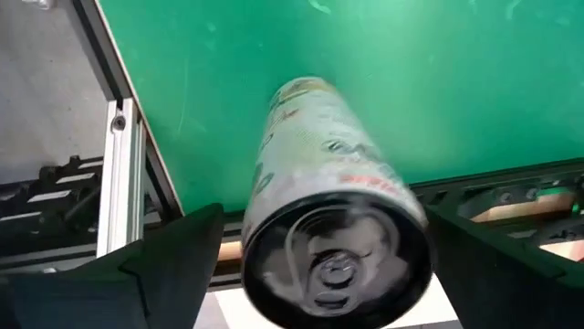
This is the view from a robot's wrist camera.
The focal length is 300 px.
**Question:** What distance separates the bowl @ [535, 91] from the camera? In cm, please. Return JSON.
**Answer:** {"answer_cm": null}

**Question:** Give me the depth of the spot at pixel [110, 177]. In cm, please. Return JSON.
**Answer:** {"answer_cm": 19.2}

